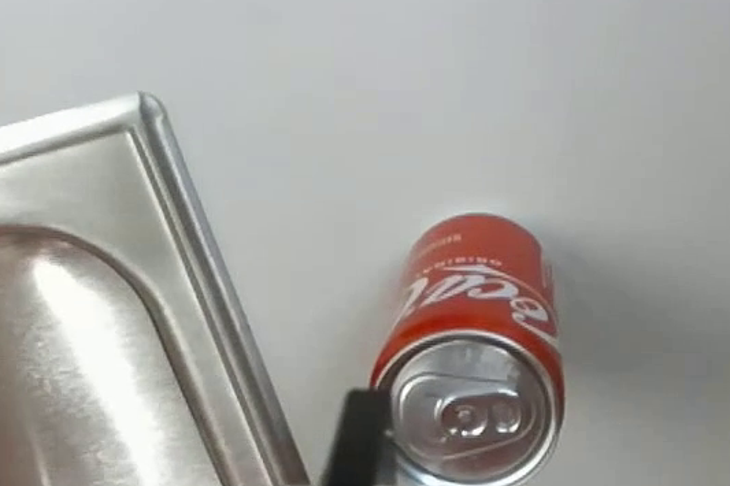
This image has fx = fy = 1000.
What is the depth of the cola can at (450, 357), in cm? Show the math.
Physical size ≈ 5.2 cm
Opposite edges: (372, 365), (559, 347)
Size in the image = sqrt((559 - 372)^2 + (365 - 347)^2) = 188 px
Depth = focal length * physical size / size in the image = 1000 * 5.2 / 188 = 27.7 cm
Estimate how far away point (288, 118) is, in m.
0.355
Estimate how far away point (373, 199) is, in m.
0.366
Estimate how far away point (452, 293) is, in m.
0.289
